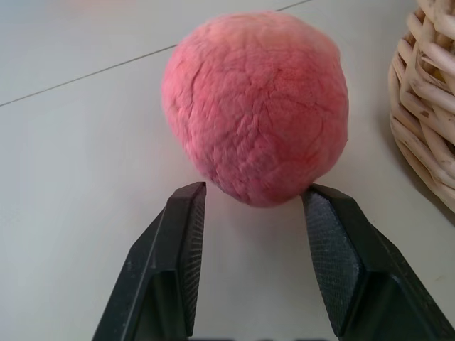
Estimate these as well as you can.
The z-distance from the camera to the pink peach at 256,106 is 76 millimetres.
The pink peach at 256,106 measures 58 millimetres across.
